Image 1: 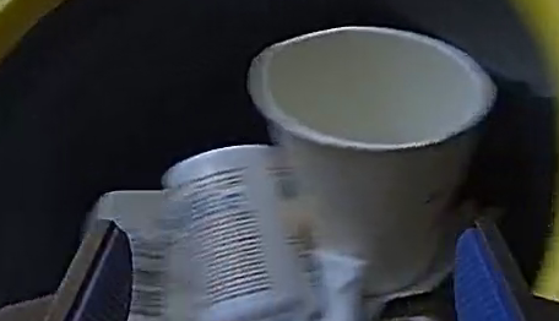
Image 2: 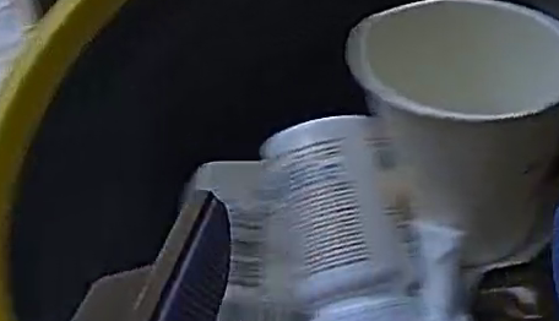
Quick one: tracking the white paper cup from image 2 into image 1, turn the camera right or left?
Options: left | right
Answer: left
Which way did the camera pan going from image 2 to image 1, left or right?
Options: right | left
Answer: right
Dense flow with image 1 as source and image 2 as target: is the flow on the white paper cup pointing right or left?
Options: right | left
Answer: right
